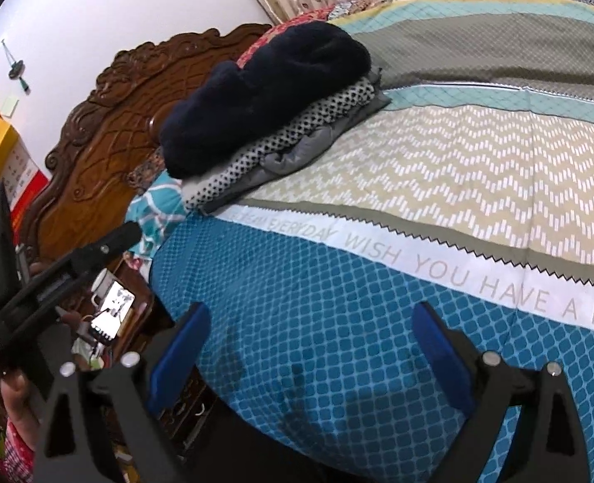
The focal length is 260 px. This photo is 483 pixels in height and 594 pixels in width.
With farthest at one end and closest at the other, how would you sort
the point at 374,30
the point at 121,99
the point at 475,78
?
the point at 121,99
the point at 374,30
the point at 475,78

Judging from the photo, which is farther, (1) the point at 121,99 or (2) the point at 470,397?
(1) the point at 121,99

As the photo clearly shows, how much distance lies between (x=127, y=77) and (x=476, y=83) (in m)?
1.15

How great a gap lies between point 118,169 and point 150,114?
25.4 cm

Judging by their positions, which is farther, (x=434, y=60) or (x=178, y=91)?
(x=178, y=91)

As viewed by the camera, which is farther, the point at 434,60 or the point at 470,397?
the point at 434,60

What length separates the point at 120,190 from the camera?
77.5 centimetres

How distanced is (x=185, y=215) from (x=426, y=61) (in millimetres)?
686

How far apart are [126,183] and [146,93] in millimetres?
378

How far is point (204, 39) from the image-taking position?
0.90m

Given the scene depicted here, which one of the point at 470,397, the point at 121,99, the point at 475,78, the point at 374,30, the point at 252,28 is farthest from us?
the point at 252,28

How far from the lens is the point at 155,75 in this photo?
0.78 metres

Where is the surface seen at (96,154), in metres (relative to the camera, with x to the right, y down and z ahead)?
(-0.731, -0.313, 0.688)

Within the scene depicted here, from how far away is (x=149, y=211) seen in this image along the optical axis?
572mm

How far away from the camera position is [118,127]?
727 mm

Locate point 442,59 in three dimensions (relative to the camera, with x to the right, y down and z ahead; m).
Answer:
(0.314, -0.401, 0.392)

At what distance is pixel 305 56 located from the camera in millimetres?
373

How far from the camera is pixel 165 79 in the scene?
0.82 metres

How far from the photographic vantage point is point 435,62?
407 millimetres

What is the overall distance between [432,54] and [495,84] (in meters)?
0.16

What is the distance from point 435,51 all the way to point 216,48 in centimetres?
102.5

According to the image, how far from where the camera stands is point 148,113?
31.64 inches

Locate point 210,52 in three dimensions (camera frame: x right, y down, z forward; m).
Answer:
(-0.424, -0.889, 0.936)
